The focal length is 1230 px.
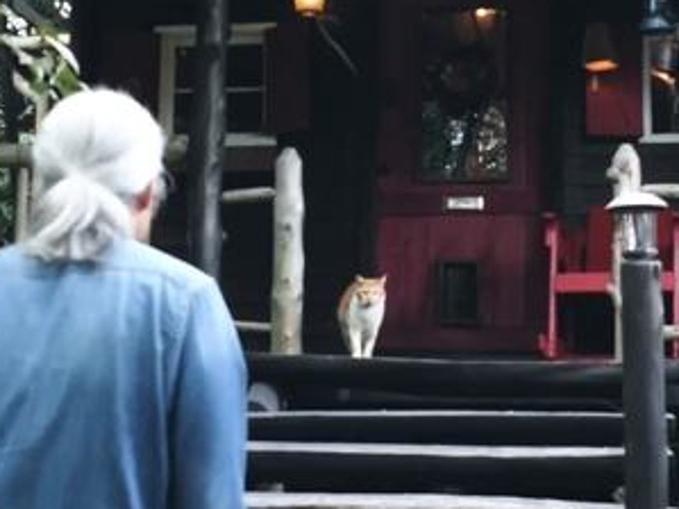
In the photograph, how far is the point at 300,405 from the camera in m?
6.67

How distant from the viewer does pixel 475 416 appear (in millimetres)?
5578

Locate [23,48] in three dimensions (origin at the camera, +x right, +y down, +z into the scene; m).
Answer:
(-1.25, -0.82, 4.85)

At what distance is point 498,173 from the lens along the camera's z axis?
27.9ft

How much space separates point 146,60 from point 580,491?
458 centimetres

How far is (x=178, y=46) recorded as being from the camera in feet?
29.6

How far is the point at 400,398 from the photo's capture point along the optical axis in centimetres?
689

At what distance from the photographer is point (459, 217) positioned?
27.7 feet

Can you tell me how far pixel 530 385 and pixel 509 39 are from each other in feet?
11.5

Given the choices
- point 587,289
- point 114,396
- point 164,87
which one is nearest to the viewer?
point 114,396

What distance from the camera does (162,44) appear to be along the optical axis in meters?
8.97

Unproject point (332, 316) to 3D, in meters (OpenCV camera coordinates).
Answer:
(-0.05, 0.43, 8.59)

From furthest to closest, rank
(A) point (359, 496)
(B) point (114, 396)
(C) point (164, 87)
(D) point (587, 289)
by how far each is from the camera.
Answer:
(C) point (164, 87)
(D) point (587, 289)
(A) point (359, 496)
(B) point (114, 396)

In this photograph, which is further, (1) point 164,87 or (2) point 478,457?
(1) point 164,87

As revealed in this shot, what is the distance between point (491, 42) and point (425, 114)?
0.69 metres

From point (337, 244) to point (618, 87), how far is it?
7.22 feet

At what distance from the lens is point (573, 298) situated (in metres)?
8.10

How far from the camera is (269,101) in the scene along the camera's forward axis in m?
8.60

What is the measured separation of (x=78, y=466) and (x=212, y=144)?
4.87 meters

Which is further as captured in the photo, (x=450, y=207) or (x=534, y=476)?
(x=450, y=207)

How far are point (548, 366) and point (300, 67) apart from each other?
11.9ft

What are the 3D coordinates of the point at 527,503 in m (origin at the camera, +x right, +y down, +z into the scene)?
(0.75, 0.98, 4.92)

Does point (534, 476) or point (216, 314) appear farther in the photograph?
point (534, 476)
